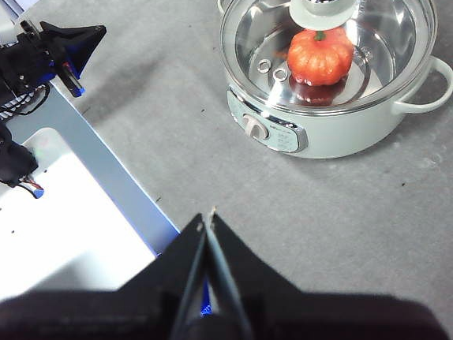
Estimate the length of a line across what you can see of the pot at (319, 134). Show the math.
Physical span ≈ 22.2 cm
Opposite edges: (224, 67), (431, 52)
Span in pixels = √((431 − 224)² + (67 − 52)²) = 208 px
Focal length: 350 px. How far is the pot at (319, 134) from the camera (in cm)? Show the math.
Distance = focal length × physical span / span in pixels = 350 × 22.2 / 208 = 37.4 cm
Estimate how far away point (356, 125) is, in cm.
39.2
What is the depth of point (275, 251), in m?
0.458
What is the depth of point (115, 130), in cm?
59.0
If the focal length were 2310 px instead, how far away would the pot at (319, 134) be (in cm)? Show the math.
Distance = focal length × physical span / span in pixels = 2310 × 22.2 / 208 = 246.5 cm
